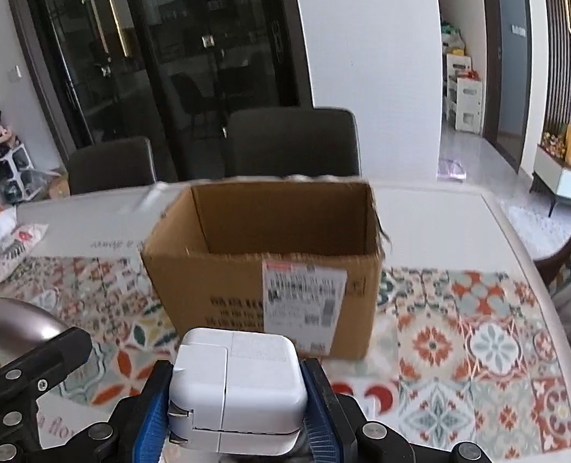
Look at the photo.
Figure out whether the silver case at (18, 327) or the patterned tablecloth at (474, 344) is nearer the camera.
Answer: Measured from the camera, the closer of the patterned tablecloth at (474, 344) and the silver case at (18, 327) is the silver case.
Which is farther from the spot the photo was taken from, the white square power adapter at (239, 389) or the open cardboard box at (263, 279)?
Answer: In terms of distance to the camera, between the white square power adapter at (239, 389) and the open cardboard box at (263, 279) the larger belongs to the open cardboard box.
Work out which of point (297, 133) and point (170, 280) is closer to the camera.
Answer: Comparing how far point (297, 133) and point (170, 280) are from the camera, the nearer is point (170, 280).
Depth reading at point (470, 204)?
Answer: From where the picture was taken, point (470, 204) is about 62.5 cm away.
